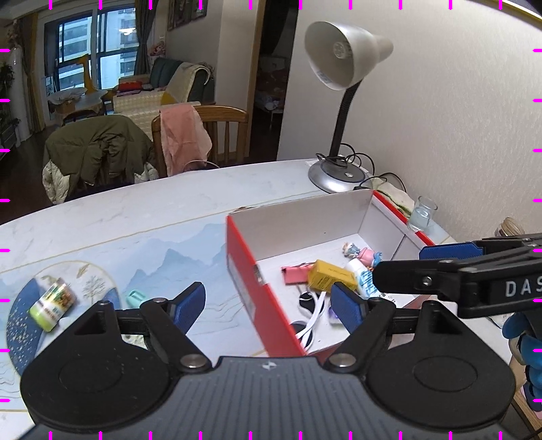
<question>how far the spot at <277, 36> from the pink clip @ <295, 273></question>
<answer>roughly 4995 mm</answer>
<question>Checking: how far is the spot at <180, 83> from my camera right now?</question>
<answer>roughly 1830 mm</answer>
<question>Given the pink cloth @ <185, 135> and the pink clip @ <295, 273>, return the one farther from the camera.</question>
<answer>the pink cloth</answer>
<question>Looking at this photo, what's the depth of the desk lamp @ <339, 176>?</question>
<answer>roughly 624 mm</answer>
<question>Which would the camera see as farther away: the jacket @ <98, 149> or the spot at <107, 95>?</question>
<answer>the spot at <107, 95></answer>
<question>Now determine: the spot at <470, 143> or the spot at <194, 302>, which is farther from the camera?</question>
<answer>the spot at <470, 143></answer>
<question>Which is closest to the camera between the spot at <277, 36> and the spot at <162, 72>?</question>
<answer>the spot at <162, 72></answer>
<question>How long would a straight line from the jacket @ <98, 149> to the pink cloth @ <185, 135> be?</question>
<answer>roughly 434 mm</answer>
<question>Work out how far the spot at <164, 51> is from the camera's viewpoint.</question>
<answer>roughly 3262 mm</answer>
